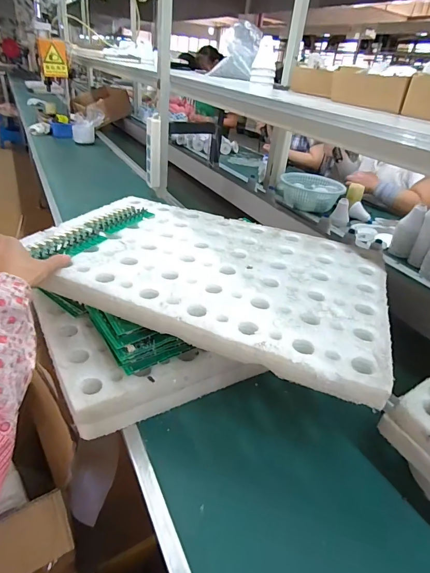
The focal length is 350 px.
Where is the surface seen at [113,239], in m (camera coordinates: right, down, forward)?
(-0.172, -0.080, 0.598)

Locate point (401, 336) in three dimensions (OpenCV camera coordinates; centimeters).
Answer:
(37.3, 10.0, 70.7)

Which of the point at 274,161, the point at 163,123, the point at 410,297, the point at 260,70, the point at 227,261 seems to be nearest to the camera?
the point at 227,261

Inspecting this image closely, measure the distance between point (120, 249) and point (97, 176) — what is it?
41.92 inches

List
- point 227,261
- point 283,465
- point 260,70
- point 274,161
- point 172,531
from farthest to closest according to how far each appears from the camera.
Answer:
point 274,161
point 260,70
point 227,261
point 283,465
point 172,531

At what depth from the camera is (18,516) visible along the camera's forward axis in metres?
0.670

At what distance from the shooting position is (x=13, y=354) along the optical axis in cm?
31.9

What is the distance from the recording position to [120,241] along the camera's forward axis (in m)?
0.597

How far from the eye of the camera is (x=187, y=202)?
1352 mm

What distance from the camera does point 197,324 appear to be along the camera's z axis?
43.3cm

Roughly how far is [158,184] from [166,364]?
3.093ft

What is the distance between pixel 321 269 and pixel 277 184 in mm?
1012

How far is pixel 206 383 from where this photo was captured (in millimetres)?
552

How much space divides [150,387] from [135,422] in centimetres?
6.7

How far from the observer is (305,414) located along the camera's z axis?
53.6cm

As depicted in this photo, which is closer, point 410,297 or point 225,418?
point 225,418

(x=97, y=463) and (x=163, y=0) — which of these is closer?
(x=97, y=463)

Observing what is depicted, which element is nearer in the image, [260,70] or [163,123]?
[260,70]

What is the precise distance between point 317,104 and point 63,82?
2.217m

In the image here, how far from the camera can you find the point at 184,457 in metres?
0.477

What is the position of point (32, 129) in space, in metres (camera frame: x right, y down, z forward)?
(-1.080, -0.930, 2.093)

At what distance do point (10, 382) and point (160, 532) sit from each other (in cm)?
23.9

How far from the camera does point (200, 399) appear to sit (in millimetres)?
550
